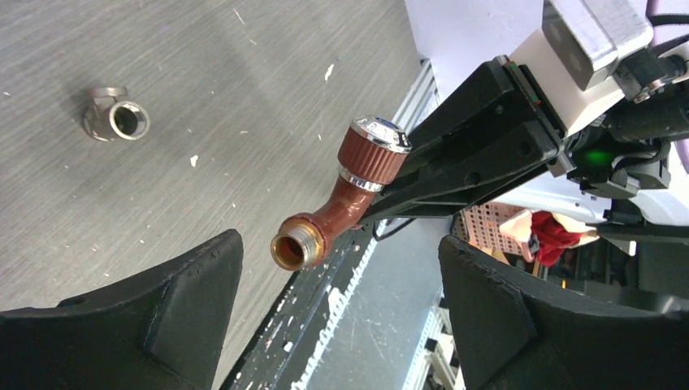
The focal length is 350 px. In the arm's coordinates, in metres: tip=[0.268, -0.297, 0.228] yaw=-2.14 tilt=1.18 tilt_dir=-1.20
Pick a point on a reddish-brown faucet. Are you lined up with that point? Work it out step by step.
Reddish-brown faucet: pixel (376, 146)
Going straight down, the gripper lands at: (300, 235)
Gap right in the picture ≈ 0.044 m
Gap up in the picture ≈ 0.043 m
Picture right, in the arm's axes = (cos(yaw), sin(yaw)) = (cos(-2.14), sin(-2.14)) = (-0.539, -0.842)
Picture up, in the arm's axes = (-sin(yaw), cos(yaw)) = (0.842, -0.539)
Move = gap right × picture right + gap up × picture up = 0.044 × (-0.539, -0.842) + 0.043 × (0.842, -0.539) = (0.012, -0.060) m
Goal = tip + move = (0.268, -0.297) + (0.012, -0.060) = (0.280, -0.357) m
Distance to move = √(0.012² + (-0.060)²) = 0.061 m
Lined up (within 0.02 m)? 0.061 ≥ 0.02, so no
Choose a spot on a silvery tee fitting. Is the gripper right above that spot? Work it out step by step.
Silvery tee fitting: pixel (115, 118)
Going straight down, the gripper lands at: (300, 235)
Gap right in the picture ≈ -0.016 m
Gap up in the picture ≈ 0.069 m
Picture right, in the arm's axes = (cos(yaw), sin(yaw)) = (cos(-2.14), sin(-2.14)) = (-0.539, -0.842)
Picture up, in the arm's axes = (-sin(yaw), cos(yaw)) = (0.842, -0.539)
Move = gap right × picture right + gap up × picture up = -0.016 × (-0.539, -0.842) + 0.069 × (0.842, -0.539) = (0.067, -0.024) m
Goal = tip + move = (0.268, -0.297) + (0.067, -0.024) = (0.335, -0.321) m
Distance to move = √(0.067² + (-0.024)²) = 0.071 m
Lined up (within 0.02 m)? 0.071 ≥ 0.02, so no
